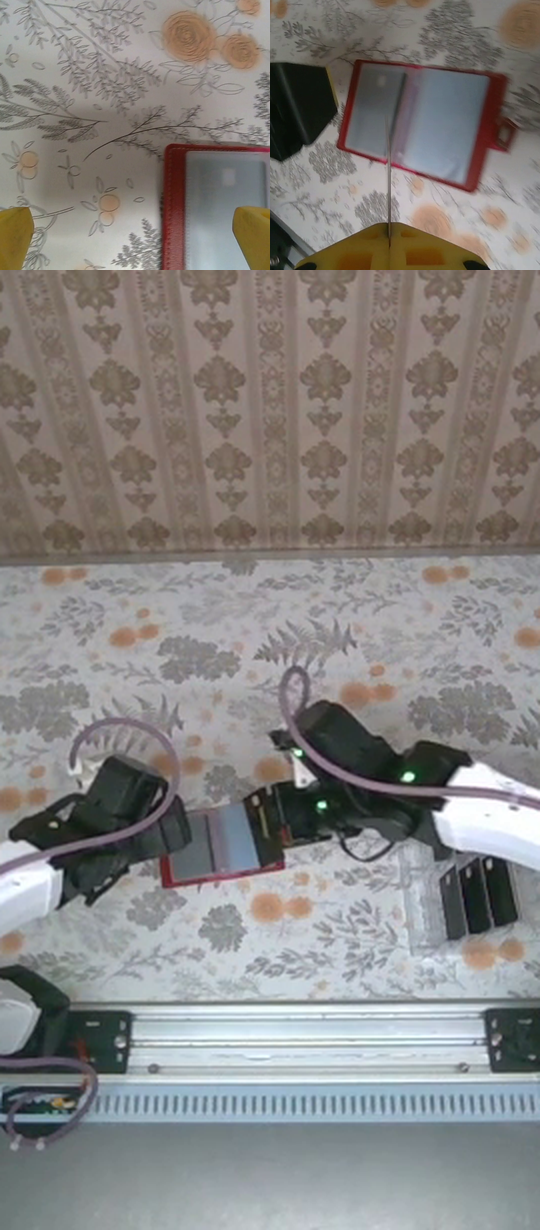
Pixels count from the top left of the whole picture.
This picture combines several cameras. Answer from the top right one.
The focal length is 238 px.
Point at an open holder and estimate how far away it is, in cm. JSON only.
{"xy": [424, 129], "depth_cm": 22.4}
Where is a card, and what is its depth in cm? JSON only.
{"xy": [445, 126], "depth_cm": 21.5}
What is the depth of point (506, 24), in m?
0.197
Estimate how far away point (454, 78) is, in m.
0.211
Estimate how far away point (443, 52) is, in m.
0.223
